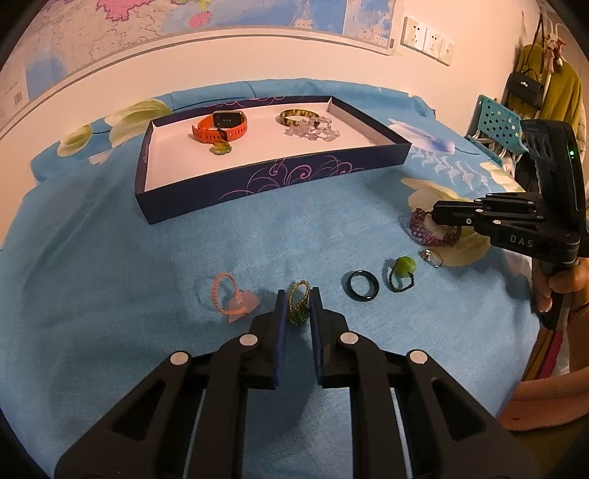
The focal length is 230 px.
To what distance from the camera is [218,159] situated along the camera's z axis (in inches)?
8.78

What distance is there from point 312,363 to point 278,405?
0.030 meters

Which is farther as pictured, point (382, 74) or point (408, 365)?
point (382, 74)

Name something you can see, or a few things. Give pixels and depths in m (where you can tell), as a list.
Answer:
- pink ring [230, 295]
- green bead [221, 148]: 0.226 m
- navy tray [280, 177]: 0.192 m
- orange watch [220, 127]
- black ring [362, 286]
- gold-green ring [298, 302]

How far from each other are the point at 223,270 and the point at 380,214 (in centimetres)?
13.9

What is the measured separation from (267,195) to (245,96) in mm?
265

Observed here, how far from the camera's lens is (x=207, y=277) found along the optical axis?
138mm

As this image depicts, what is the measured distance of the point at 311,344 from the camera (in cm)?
11.7

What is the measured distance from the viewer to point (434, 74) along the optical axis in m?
0.458

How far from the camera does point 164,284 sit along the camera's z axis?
12.9 centimetres

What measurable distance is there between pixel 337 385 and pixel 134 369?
0.112 m

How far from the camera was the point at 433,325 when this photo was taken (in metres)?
0.126

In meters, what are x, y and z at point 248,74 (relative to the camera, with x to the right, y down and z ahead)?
(-0.087, -0.297, 0.329)

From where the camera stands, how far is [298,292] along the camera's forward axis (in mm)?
137

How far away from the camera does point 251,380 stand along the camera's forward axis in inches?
2.53

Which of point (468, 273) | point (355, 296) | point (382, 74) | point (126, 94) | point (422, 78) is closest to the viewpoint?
point (355, 296)

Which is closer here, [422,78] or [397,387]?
[397,387]

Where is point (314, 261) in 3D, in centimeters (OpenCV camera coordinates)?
(1.2, 1.6, 15.4)
